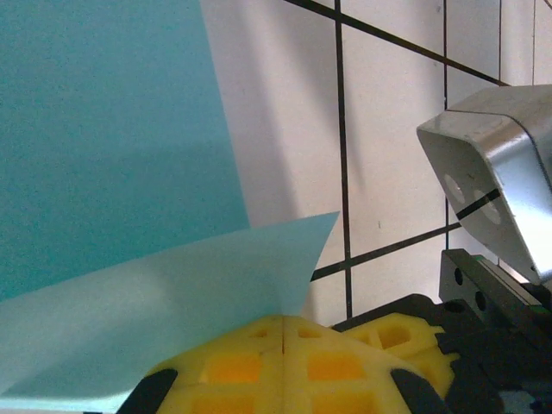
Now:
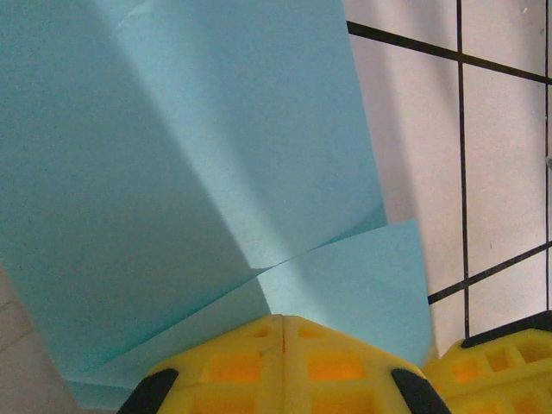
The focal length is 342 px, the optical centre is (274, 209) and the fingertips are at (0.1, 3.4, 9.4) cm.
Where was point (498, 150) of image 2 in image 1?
[387, 125]
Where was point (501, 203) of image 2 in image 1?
[391, 184]
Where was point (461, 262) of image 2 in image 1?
[342, 242]
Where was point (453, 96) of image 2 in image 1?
[328, 57]
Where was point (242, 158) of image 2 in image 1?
out of view
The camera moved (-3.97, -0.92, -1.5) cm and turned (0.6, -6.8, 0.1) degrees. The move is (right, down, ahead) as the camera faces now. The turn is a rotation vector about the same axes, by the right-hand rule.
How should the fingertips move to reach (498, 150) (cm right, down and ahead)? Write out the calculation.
In image 1: (387, 125)
Lens distortion: small
With the camera's turn undone = (387, 125) rotated by (-0.6, 6.8, -0.1) degrees = (434, 125)
Disparity in x = 434 - 498 = -64 px
Pixels from centre = 434 - 274 = 160 px
Depth = (focal length * move right - pixels from centre * move ahead) / disparity = (342 * (-3.97) - 160 * (-1.5)) / (-64) = (-1357.74 - (-240)) / (-64) = -1117.74 / (-64) = 17.5 cm
Right of the camera = (x - centre x) * depth / focal length = (498 - 274) * 17.5 / 342 = 11.5 cm
Down from the camera = (y - centre y) * depth / focal length = (150 - 209) * 17.5 / 342 = -3.0 cm
From the fingertips = (right, down, depth) - fingertips = (11.5, -3.0, 17.5) - (0.1, 3.4, 9.4) = (11.4, -6.4, 8.1) cm
Would the fingertips close on that exact spot? no
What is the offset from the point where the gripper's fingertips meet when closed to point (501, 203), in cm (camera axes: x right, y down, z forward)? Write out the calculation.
In image 1: (391, 184)
Lens distortion: small
With the camera's turn undone = (391, 184) rotated by (-0.6, 6.8, -0.1) degrees = (438, 186)
Disparity in x = 438 - 501 = -63 px
Pixels from centre = 438 - 274 = 164 px
Depth = (focal length * move right - pixels from centre * move ahead) / disparity = (342 * (-3.97) - 164 * (-1.5)) / (-63) = (-1357.74 - (-246)) / (-63) = -1111.74 / (-63) = 17.6 cm
Right of the camera = (x - centre x) * depth / focal length = (501 - 274) * 17.6 / 342 = 11.7 cm
Down from the camera = (y - centre y) * depth / focal length = (203 - 209) * 17.6 / 342 = -0.3 cm
From the fingertips = (right, down, depth) - fingertips = (11.7, -0.3, 17.6) - (0.1, 3.4, 9.4) = (11.6, -3.7, 8.2) cm
Would the fingertips close on that exact spot? no
